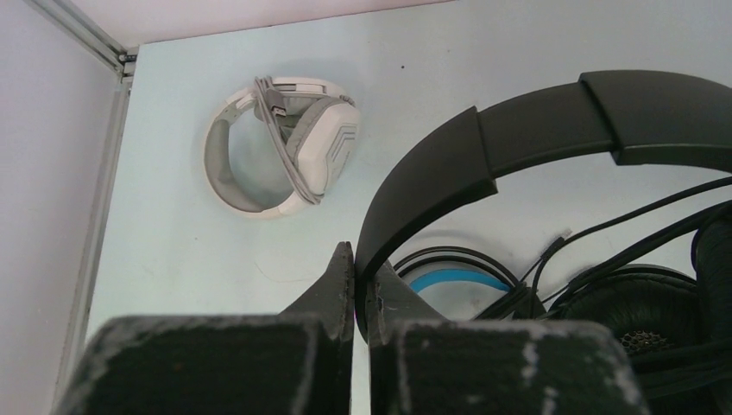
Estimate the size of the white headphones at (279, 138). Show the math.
Actual span ~ 18.2 cm
Edge pixels: (242, 213), (311, 78)
Apparent span = sqrt((311 - 242)**2 + (213 - 78)**2) = 152 px
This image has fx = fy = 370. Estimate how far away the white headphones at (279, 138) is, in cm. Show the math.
Depth = focal length * actual span / apparent span = 370 * 18.2 / 152 = 44.3 cm
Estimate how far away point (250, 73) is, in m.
0.563
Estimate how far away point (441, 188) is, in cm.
8.1
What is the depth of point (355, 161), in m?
0.497
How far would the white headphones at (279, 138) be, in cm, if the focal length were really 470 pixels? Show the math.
Depth = focal length * actual span / apparent span = 470 * 18.2 / 152 = 56.3 cm
